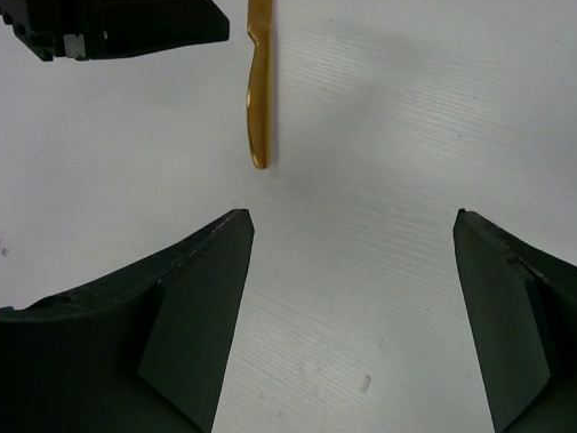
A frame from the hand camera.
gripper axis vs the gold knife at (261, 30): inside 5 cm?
no
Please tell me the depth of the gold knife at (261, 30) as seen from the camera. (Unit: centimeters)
34.6 cm, roughly.
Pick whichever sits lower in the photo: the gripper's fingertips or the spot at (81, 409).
In the photo, the spot at (81, 409) appears lower than the gripper's fingertips.
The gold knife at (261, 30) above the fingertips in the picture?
Yes.
